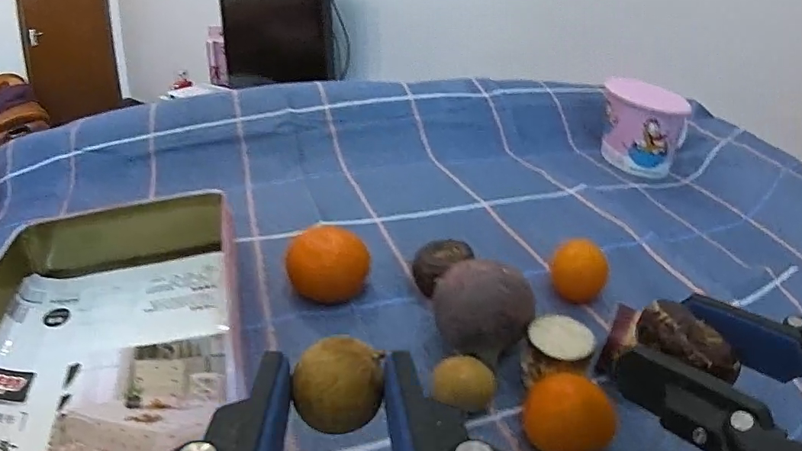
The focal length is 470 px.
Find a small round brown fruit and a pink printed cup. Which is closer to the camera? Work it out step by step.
Small round brown fruit: pixel (339, 375), depth ≈ 11.3 cm
Pink printed cup: pixel (648, 117), depth ≈ 37.2 cm
Depths: 11.3 < 37.2
Closer: small round brown fruit
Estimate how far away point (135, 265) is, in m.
0.296
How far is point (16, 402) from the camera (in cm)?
18.6
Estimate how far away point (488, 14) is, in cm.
118.6
